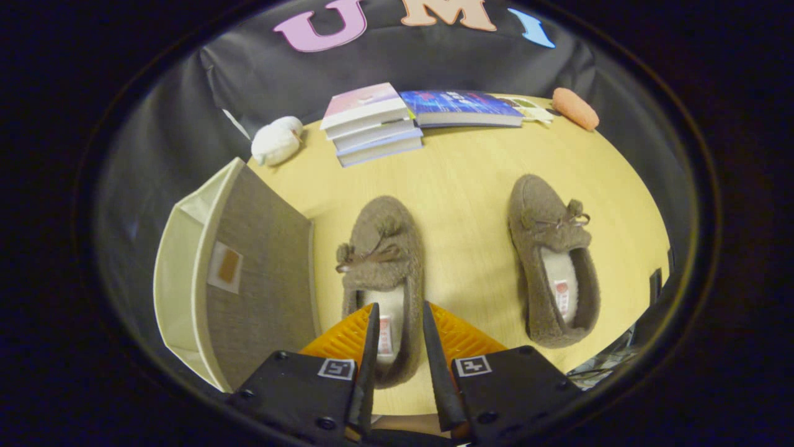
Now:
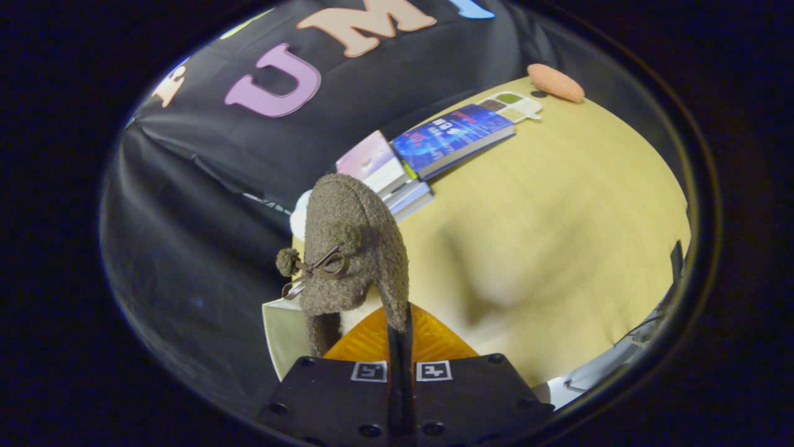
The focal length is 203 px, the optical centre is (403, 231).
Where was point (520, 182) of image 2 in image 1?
[518, 160]
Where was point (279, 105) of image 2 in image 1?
[311, 42]
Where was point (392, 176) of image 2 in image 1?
[390, 108]
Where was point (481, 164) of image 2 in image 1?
[481, 135]
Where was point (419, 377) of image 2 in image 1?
on the gripper
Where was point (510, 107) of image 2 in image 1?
[524, 108]
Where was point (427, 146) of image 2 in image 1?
[434, 102]
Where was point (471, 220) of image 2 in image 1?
[457, 175]
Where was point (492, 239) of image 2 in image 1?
[478, 199]
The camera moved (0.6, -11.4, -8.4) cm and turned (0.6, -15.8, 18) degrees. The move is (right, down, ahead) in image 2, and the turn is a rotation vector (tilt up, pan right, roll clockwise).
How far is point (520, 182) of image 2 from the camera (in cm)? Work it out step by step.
Same point in image 1: (518, 160)
Lens distortion: too large to triangulate
Estimated depth ≈ 34.0 cm
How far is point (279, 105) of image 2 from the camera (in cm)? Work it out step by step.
Same point in image 1: (311, 42)
Lens distortion: too large to triangulate
Estimated depth ≈ 47.5 cm
